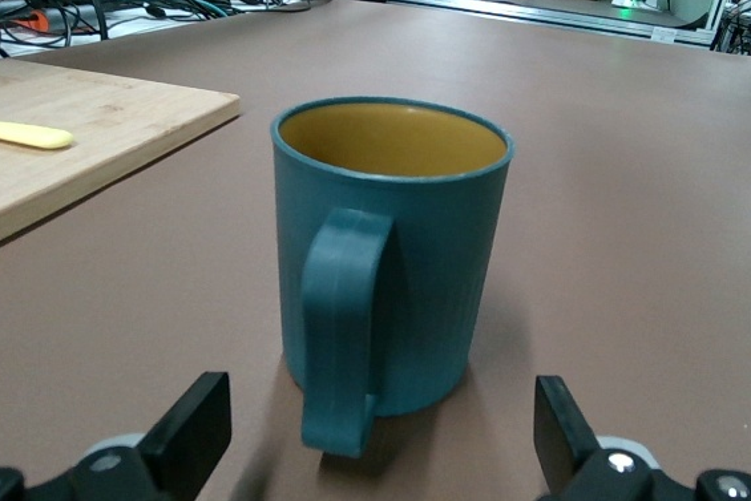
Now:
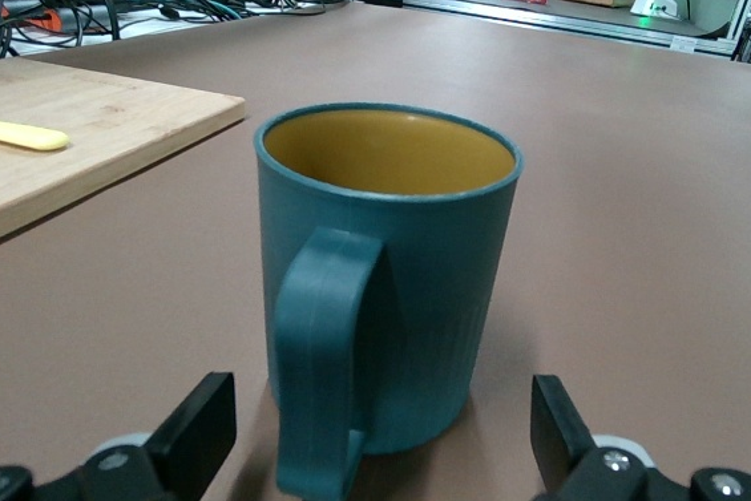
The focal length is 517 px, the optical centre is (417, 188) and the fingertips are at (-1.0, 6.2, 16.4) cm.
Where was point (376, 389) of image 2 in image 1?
[386, 355]
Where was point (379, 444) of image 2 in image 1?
[389, 406]
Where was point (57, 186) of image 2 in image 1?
[66, 183]
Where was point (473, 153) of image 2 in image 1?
[468, 140]
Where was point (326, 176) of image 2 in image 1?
[338, 161]
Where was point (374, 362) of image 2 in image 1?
[384, 329]
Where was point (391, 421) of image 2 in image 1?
[399, 385]
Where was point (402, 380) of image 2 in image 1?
[409, 347]
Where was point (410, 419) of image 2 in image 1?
[416, 383]
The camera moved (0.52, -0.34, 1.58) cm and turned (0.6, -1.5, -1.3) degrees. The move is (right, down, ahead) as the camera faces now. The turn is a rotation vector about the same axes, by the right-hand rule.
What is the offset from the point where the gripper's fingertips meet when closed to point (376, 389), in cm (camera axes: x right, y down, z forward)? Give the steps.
Same point in image 1: (386, 355)
Lens distortion: small
Corrected for the turn = (386, 355) rotated by (-0.6, 1.5, 1.3) degrees = (396, 360)
Disparity in y = 360 − 389 = -29 px
Pixels from centre = 360 − 188 = 172 px
Depth = (focal length × move down − pixels from centre × move ahead) ÷ disparity = (517 × (-0.34) − 172 × 1.58) ÷ (-29) = (-175.78 − 271.76) ÷ (-29) = -447.54 ÷ (-29) = 15.4 cm
Right of the camera = (x − centre x) × depth ÷ focal length = (376 − 417) × 15.4 ÷ 517 = -1.2 cm
Down from the camera = (y − centre y) × depth ÷ focal length = (389 − 188) × 15.4 ÷ 517 = 6.0 cm
From the fingertips = (right, down, depth) − fingertips = (-1.2, 6.0, 15.4) − (-1.0, 6.2, 16.4) = (-0.2, -0.2, -1.0) cm
Would the fingertips close on that exact spot? yes
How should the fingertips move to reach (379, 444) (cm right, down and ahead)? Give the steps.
Same point in image 1: (389, 406)
Lens distortion: small
Corrected for the turn = (389, 406) rotated by (-0.6, 1.5, 1.3) degrees = (397, 412)
Disparity in y = 412 − 444 = -32 px
Pixels from centre = 412 − 188 = 224 px
Depth = (focal length × move down − pixels from centre × move ahead) ÷ disparity = (517 × (-0.34) − 224 × 1.58) ÷ (-32) = (-175.78 − 353.92) ÷ (-32) = -529.7 ÷ (-32) = 16.6 cm
Right of the camera = (x − centre x) × depth ÷ focal length = (379 − 417) × 16.6 ÷ 517 = -1.2 cm
Down from the camera = (y − centre y) × depth ÷ focal length = (444 − 188) × 16.6 ÷ 517 = 8.2 cm
From the fingertips = (right, down, depth) − fingertips = (-1.2, 8.2, 16.6) − (-1.0, 6.2, 16.4) = (-0.2, 2.0, 0.2) cm
Would the fingertips close on that exact spot? no
